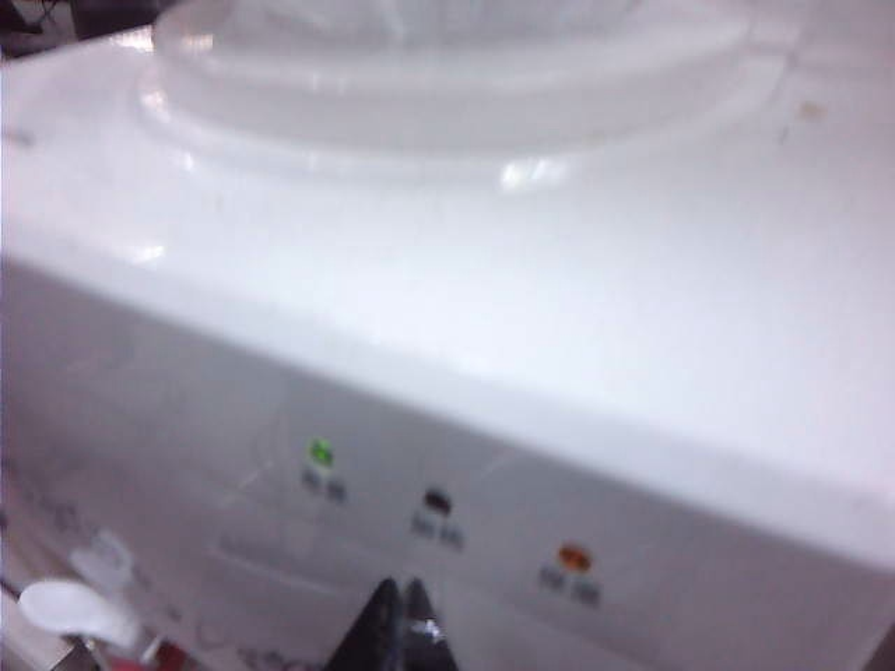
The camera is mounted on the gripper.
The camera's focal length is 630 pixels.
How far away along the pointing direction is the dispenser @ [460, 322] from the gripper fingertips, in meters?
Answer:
0.029
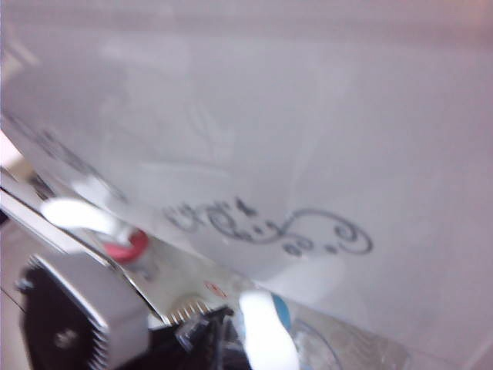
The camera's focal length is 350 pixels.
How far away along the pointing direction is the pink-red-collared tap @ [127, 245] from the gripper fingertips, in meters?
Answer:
0.099
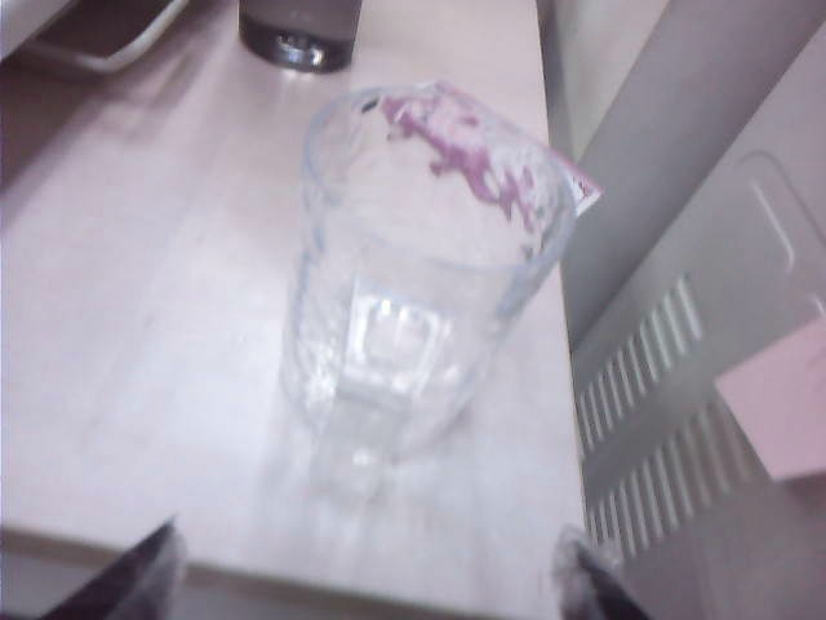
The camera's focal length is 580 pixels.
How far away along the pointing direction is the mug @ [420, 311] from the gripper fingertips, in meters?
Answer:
0.065
